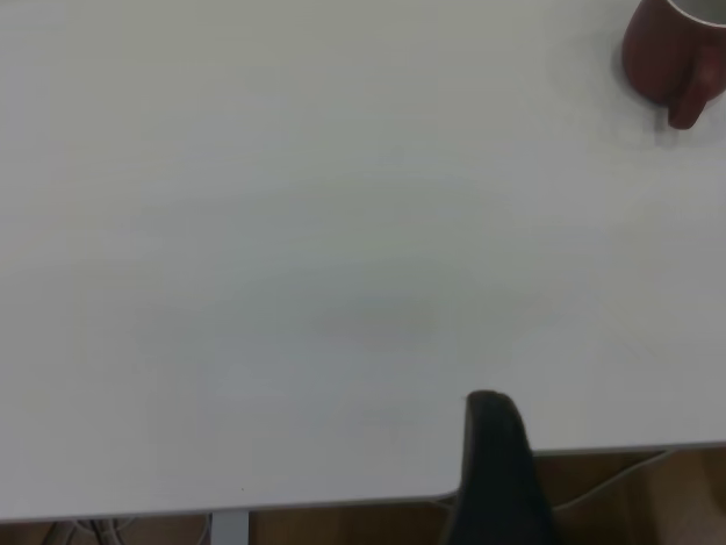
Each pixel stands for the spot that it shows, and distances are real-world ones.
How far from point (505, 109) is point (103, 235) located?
329 millimetres

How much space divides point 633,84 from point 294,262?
0.314m

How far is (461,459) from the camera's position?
101 mm

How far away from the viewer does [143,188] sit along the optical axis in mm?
551

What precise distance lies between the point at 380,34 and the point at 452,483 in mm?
572

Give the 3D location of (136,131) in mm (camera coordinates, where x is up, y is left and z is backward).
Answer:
(112, 181, -575)

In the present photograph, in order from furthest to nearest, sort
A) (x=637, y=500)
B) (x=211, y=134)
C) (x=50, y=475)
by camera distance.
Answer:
(x=637, y=500) → (x=211, y=134) → (x=50, y=475)

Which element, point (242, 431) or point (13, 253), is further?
point (13, 253)

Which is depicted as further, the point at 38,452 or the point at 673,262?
the point at 673,262

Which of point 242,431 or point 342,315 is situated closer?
point 242,431

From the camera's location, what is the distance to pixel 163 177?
21.89 inches

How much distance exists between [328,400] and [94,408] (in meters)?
0.154

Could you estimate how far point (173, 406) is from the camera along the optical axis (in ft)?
1.564

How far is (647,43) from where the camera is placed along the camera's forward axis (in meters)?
0.547

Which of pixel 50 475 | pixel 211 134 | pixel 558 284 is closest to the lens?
pixel 50 475

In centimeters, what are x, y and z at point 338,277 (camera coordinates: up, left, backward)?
(-0.3, 1.8, -51.6)

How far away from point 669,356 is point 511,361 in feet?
0.353

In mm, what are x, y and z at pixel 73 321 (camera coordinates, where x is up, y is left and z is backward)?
(-34, 202, -504)

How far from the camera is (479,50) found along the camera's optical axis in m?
0.608

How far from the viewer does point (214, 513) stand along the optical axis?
455 millimetres

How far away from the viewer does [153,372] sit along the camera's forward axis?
19.17 inches

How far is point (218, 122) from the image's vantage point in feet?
1.896

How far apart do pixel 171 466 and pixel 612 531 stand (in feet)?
3.439
